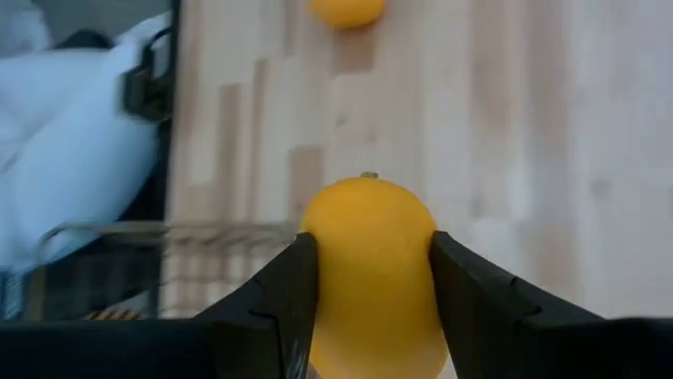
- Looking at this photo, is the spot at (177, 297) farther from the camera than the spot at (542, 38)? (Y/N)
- Y
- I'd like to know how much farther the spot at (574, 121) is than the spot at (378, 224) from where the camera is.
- ~190 mm
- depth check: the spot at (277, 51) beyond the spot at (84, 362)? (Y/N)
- Y
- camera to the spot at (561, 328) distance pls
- ~50 mm
